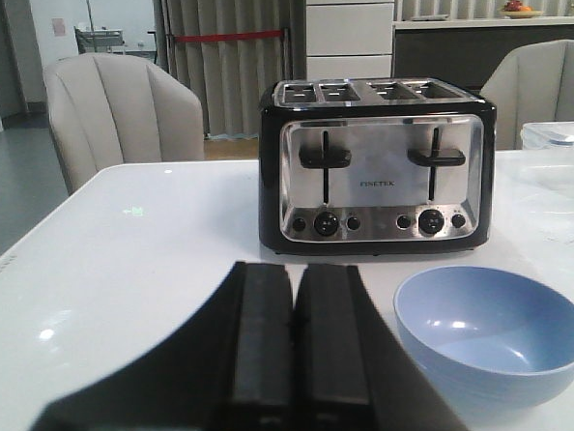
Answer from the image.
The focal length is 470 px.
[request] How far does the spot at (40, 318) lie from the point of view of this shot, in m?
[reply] 0.458 metres
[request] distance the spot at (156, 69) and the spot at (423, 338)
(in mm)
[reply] 1467 millimetres
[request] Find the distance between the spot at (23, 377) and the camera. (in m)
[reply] 0.384 metres
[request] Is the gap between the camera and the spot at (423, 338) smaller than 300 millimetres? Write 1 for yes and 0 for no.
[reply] 0
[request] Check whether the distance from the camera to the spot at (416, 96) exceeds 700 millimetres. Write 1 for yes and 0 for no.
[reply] 0
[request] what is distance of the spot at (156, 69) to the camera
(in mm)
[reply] 1611 millimetres
